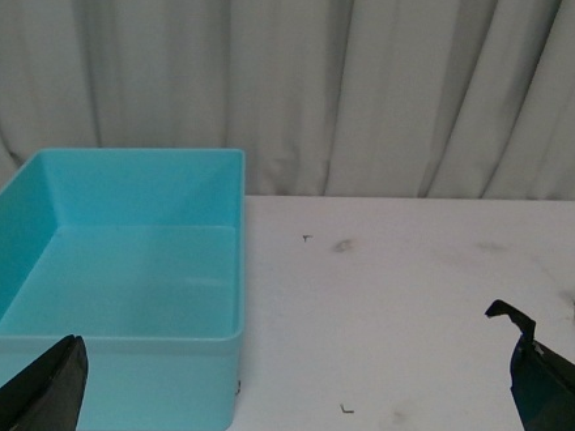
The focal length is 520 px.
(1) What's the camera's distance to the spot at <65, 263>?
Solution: 54.6cm
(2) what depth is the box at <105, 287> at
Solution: 51.1cm
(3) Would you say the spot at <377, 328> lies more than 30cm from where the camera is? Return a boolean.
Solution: true
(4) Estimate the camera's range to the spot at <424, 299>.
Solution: 53.8cm
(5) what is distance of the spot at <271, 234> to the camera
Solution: 63.5cm
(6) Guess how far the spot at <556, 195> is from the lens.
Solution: 70.5cm
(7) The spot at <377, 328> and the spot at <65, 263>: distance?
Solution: 33.2cm
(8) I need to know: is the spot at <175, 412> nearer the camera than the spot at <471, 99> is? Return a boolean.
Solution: true
